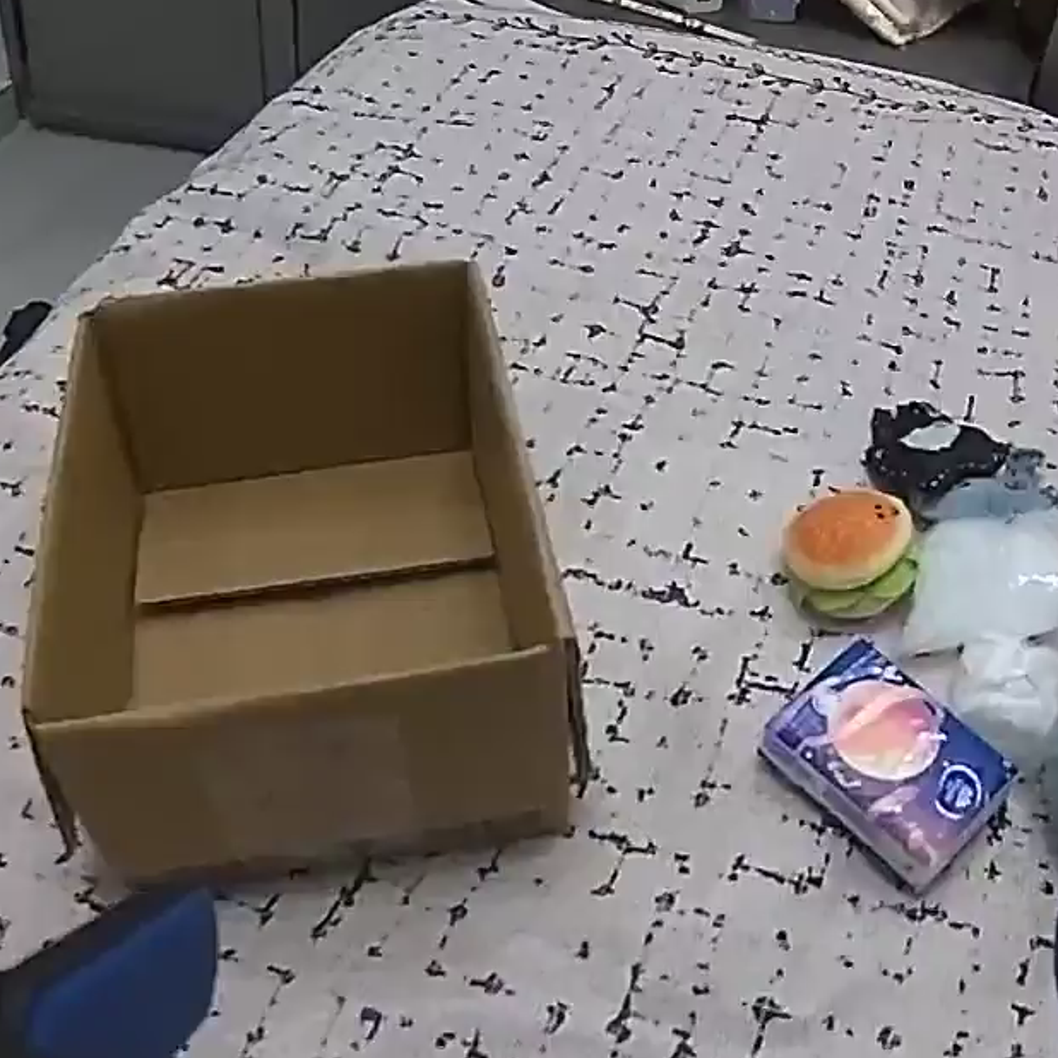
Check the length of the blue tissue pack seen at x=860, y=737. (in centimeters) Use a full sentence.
At full length, the blue tissue pack seen at x=860, y=737 measures close to 7.5 cm.

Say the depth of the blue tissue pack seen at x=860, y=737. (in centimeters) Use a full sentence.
Seen from the camera, the blue tissue pack seen at x=860, y=737 lies at a depth of 41.0 cm.

